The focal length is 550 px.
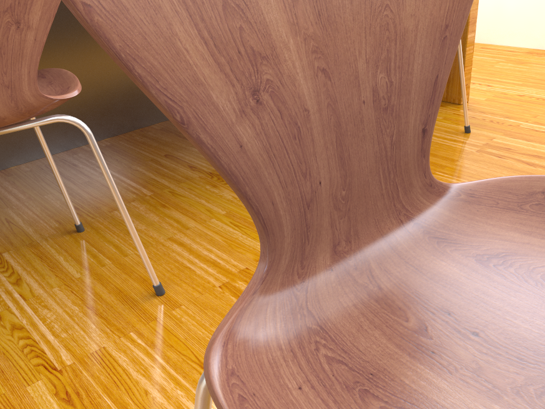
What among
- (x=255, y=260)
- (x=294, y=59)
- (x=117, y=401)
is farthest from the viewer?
(x=255, y=260)

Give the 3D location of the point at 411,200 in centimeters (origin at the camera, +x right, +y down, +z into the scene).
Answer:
(11, 0, 45)

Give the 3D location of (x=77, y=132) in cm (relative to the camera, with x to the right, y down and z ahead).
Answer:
(-64, -24, 181)

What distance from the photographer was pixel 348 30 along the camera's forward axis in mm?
385

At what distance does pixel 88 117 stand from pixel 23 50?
1.07 metres

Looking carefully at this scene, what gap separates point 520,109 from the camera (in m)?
1.87

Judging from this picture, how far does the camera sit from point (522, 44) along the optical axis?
2.68 meters

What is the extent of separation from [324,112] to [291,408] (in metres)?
0.19

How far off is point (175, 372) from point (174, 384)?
0.03 metres

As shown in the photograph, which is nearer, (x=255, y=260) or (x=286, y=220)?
(x=286, y=220)

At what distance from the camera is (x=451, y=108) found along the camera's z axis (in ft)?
6.32

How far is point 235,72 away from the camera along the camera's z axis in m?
0.32

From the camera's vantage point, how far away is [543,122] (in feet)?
5.73

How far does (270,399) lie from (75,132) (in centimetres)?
168

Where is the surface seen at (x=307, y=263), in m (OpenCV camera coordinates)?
(0.02, 0.04, 0.39)

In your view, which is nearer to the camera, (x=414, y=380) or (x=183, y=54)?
(x=183, y=54)

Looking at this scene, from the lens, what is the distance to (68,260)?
1.18 metres

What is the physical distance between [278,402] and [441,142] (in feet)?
4.84

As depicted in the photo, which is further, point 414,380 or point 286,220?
point 286,220

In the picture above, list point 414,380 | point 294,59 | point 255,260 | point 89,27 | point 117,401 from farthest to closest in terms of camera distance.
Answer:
1. point 255,260
2. point 117,401
3. point 294,59
4. point 414,380
5. point 89,27

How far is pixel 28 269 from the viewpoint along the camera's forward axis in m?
1.16

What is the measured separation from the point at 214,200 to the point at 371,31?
1.03m

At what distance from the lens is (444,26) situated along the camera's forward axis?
0.44 m
